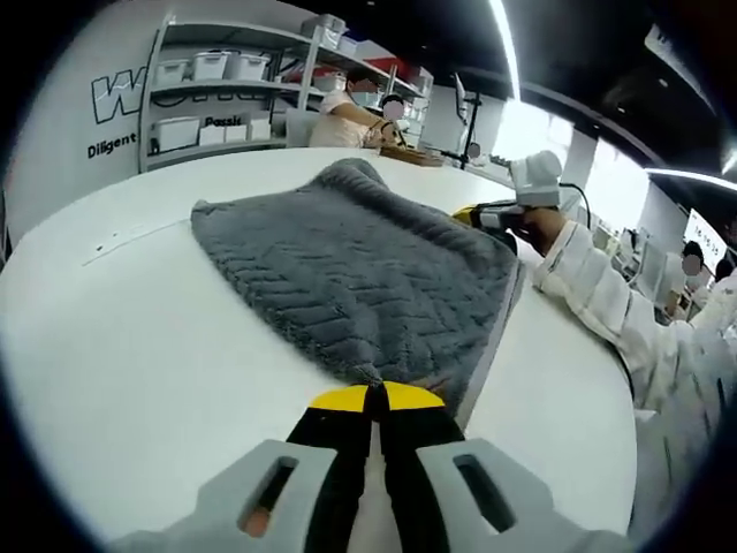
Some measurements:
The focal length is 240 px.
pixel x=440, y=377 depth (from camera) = 12.8 cm
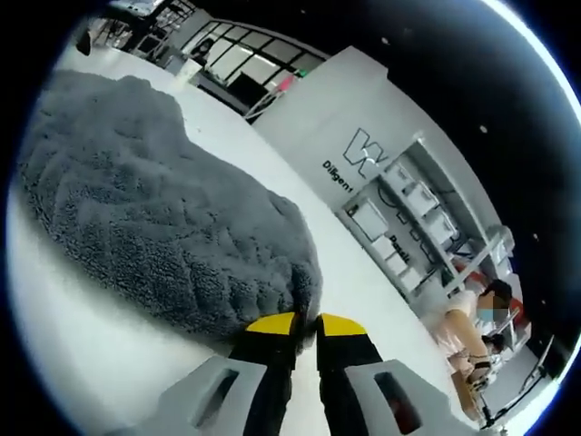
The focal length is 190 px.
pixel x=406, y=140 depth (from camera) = 209.3 cm
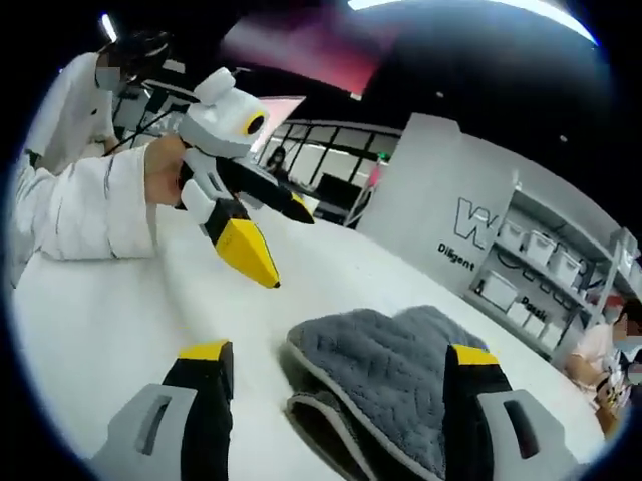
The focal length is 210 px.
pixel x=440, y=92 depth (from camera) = 174.9 cm
